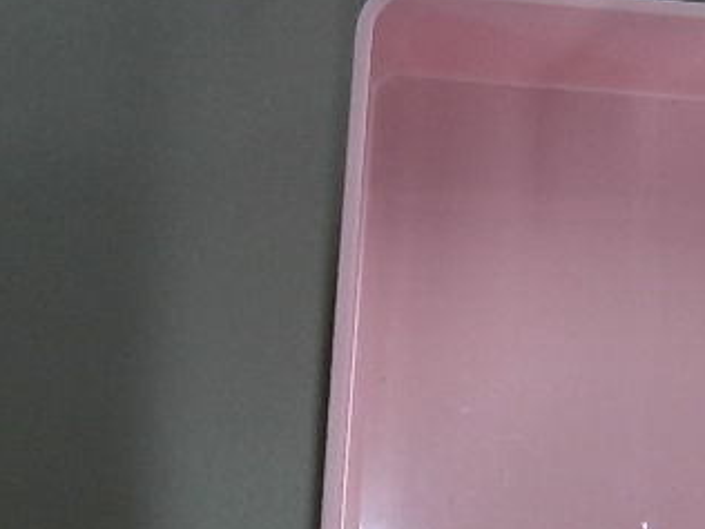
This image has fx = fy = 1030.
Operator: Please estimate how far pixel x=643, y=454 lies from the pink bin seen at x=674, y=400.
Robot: 2.2cm
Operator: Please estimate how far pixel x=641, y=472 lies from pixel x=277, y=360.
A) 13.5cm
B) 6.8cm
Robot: A
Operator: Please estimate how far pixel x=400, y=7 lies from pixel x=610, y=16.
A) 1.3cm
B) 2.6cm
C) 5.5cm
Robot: C
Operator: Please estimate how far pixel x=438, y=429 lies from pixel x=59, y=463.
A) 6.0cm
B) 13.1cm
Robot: B
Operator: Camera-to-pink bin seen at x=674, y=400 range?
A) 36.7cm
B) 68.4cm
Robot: A
